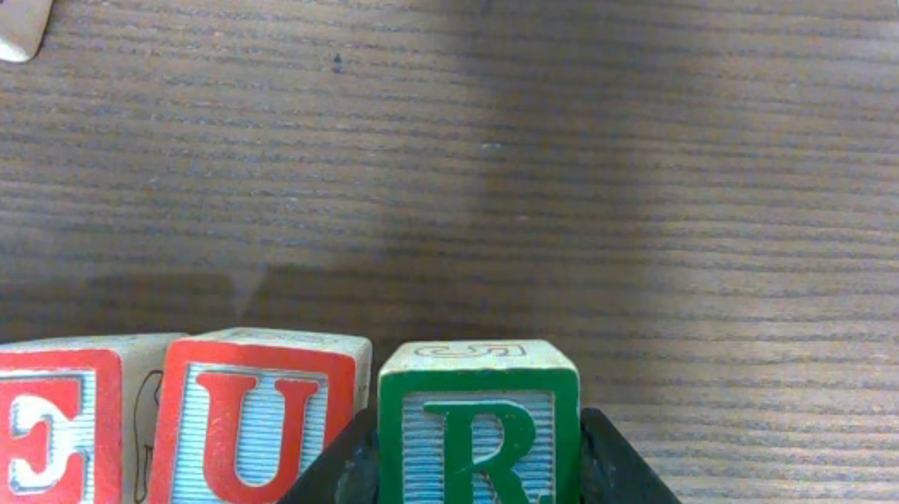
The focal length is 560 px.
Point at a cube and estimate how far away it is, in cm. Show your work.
Position in the image: (477, 398)
Edge pixels: (382, 448), (579, 446)
Apparent size = √((579 − 382)² + (448 − 446)²) = 197 px
Physical size ≈ 2.8 cm
Depth = focal length × physical size / apparent size = 560 × 2.8 / 197 = 8.0 cm
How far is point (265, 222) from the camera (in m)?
0.119
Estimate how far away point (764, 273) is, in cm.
12.8
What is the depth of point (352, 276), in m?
0.120
